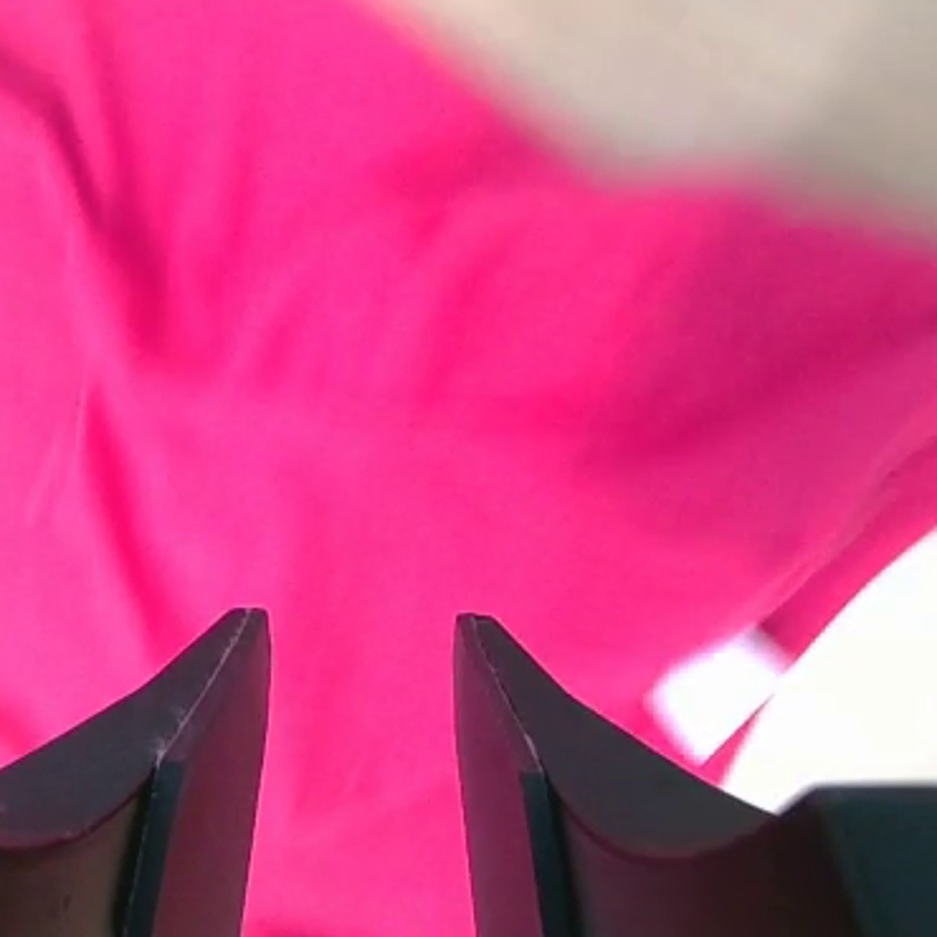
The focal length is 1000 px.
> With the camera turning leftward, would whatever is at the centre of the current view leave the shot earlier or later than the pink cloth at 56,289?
earlier
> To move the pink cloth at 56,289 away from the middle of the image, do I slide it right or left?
left
